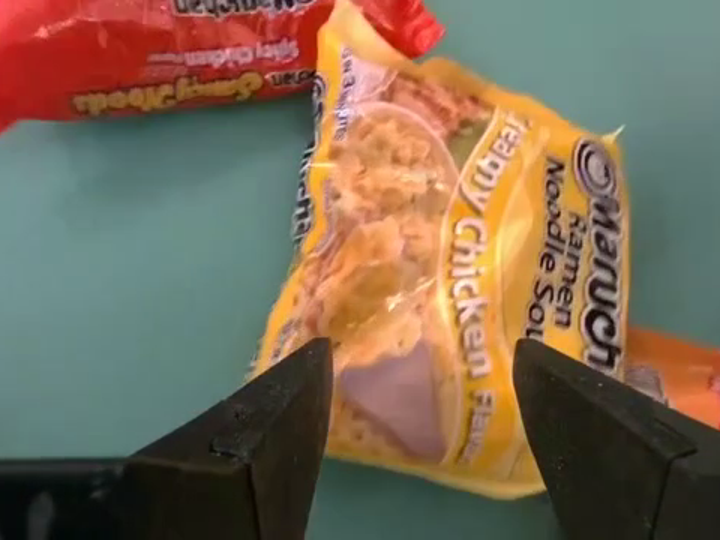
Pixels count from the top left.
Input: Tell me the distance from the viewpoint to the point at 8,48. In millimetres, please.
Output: 136 mm
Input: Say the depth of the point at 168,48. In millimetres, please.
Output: 154 mm
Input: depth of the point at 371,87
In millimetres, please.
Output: 146 mm
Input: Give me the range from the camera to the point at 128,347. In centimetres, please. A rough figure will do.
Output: 15 cm
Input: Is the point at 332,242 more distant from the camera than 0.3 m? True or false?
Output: false
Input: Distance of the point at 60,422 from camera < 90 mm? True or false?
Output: false
